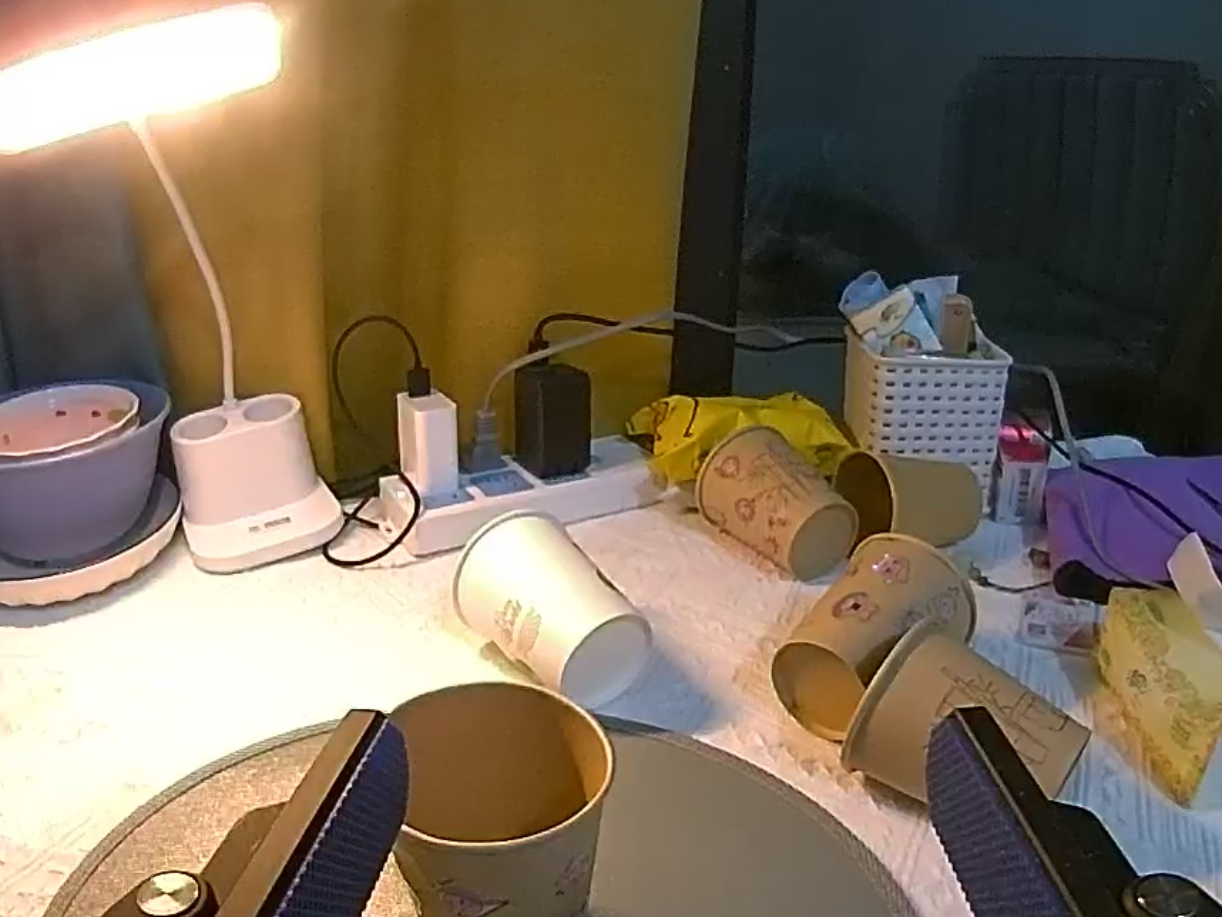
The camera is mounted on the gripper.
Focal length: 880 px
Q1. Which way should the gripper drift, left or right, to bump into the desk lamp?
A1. left

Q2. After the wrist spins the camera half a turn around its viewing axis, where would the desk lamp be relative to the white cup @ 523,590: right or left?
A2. right

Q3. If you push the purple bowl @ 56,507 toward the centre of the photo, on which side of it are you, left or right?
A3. left

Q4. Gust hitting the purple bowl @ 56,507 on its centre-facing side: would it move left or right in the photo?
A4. left

